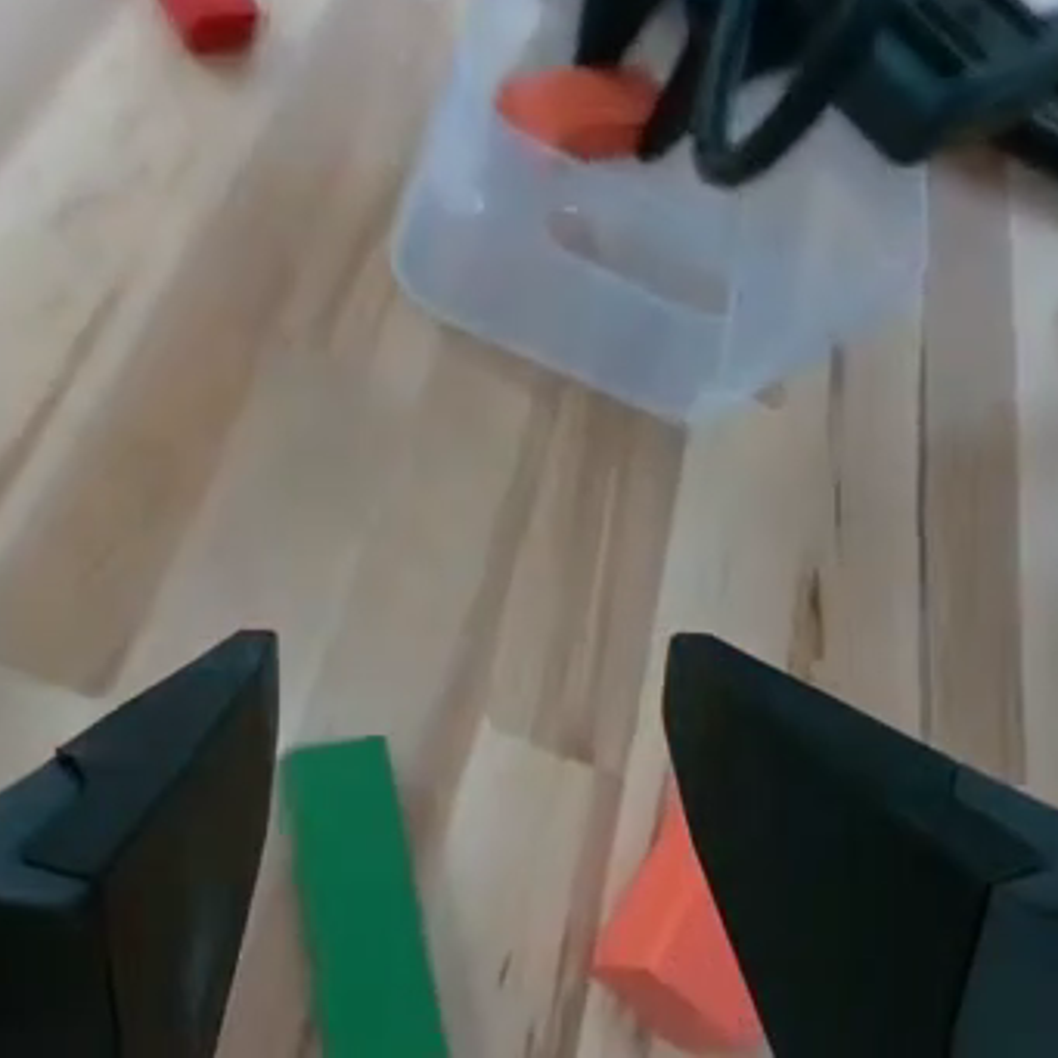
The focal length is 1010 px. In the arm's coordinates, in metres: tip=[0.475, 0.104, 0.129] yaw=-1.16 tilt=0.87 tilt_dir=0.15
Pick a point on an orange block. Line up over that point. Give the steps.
Orange block: at (671, 932)
Spot straight below the gripper: (269, 867)
Offset right in the picture ≈ 0.087 m
Offset up in the picture ≈ -0.014 m
Picture right, in the arm's axes = (cos(yaw), sin(yaw)) = (cos(-1.16), sin(-1.16)) = (0.399, -0.917)
Picture up, in the arm's axes = (-sin(yaw), cos(yaw)) = (0.917, 0.399)
Move = offset right × picture right + offset up × picture up = 0.087 × (0.399, -0.917) + (-0.014) × (0.917, 0.399) = (0.022, -0.085) m
Goal = tip + move = (0.475, 0.104) + (0.022, -0.085) = (0.497, 0.019) m
Length of the move = √(0.022² + (-0.085)²) = 0.088 m
Lined up before the move (within 0.02 m)? 0.088 ≥ 0.02, so no
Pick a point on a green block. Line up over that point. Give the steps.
Green block: at (364, 910)
Spot straight below the gripper: (269, 867)
Offset right in the picture ≈ 0.019 m
Offset up in the picture ≈ -0.009 m
Picture right, in the arm's axes = (cos(yaw), sin(yaw)) = (cos(-1.16), sin(-1.16)) = (0.399, -0.917)
Picture up, in the arm's axes = (-sin(yaw), cos(yaw)) = (0.917, 0.399)
Move = offset right × picture right + offset up × picture up = 0.019 × (0.399, -0.917) + (-0.009) × (0.917, 0.399) = (-0.001, -0.021) m
Goal = tip + move = (0.475, 0.104) + (-0.001, -0.021) = (0.474, 0.083) m
Length of the move = √((-0.001)² + (-0.021)²) = 0.021 m
Lined up before the move (within 0.02 m)? 0.021 ≥ 0.02, so no
